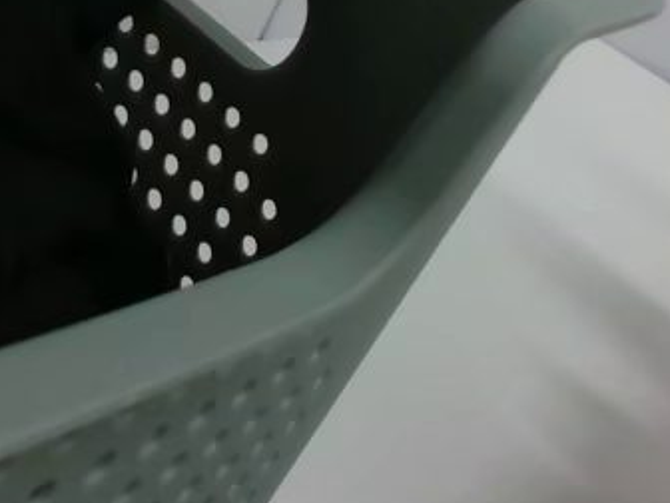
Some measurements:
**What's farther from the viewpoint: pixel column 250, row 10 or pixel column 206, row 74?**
pixel column 250, row 10

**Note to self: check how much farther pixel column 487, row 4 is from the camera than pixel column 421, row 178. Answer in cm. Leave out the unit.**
7.2

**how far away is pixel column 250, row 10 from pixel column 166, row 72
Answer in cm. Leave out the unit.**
34.4

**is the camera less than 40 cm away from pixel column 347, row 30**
Yes

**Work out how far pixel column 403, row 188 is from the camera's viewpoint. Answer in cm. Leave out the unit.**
16.6

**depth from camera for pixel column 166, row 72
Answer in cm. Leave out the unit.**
30.1

